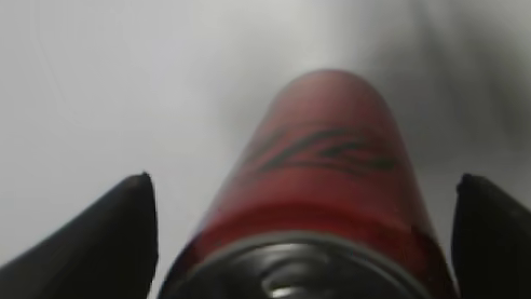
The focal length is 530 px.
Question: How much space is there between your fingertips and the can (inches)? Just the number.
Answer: 1.4

